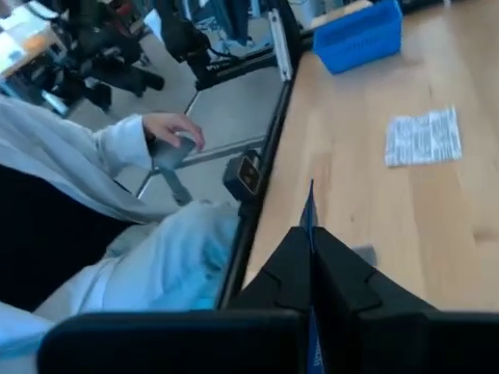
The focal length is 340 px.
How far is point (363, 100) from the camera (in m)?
0.53
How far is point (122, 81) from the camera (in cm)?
52.6
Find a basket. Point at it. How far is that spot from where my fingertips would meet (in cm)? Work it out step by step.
Where the fingertips would meet: at (311, 242), depth ≈ 10.9 cm
Basket: at (359, 37), depth ≈ 56.7 cm
Forward = object depth − fingertip depth = 56.7 − 10.9 = 45.8 cm
Right of the fingertips ≈ 12.6 cm
Down from the fingertips ≈ -26.6 cm
Total distance = √(forward² + right² + down²) = √(45.8² + 12.6² + (-26.6)²) = 54.4 cm
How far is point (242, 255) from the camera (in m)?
0.41
